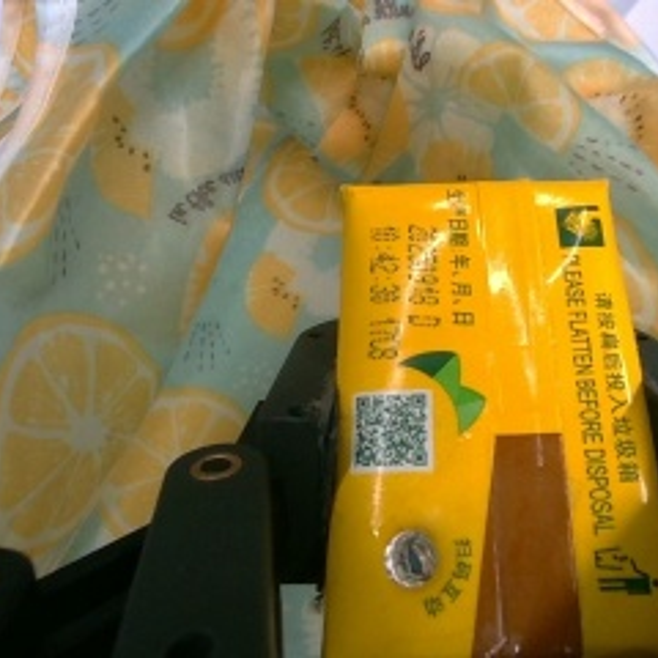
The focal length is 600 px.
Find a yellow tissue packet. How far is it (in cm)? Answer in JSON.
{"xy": [503, 555], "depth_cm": 7.0}
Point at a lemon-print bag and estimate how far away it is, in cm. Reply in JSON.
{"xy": [113, 281], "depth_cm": 12.6}
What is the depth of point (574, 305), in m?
0.085
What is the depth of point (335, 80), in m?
0.176
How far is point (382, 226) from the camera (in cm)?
9.0
